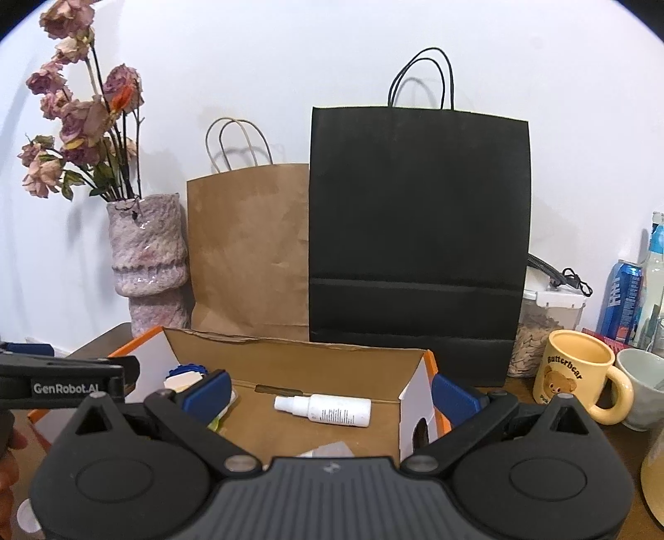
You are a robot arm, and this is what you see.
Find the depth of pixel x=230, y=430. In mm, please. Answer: About 281 mm
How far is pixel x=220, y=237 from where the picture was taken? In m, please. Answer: About 0.416 m
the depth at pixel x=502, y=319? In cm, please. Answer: About 32.3 cm
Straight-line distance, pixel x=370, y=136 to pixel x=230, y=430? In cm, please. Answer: About 34.2 cm
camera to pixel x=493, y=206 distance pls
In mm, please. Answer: About 291 mm
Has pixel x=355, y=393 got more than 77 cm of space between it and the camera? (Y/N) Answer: N
